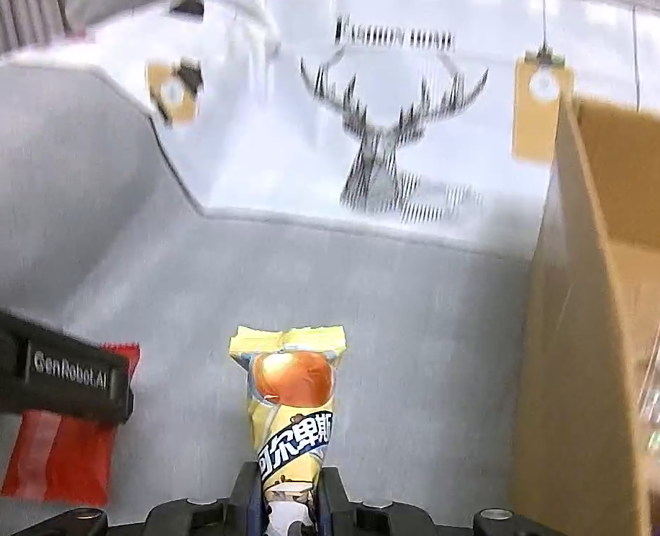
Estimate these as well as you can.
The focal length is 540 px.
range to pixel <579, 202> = 222 mm.
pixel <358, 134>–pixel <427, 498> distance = 373 mm.
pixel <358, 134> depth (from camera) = 522 mm.
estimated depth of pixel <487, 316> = 349 mm.
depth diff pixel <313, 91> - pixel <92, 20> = -112 mm.
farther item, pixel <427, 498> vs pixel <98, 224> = Pixel <98, 224>.
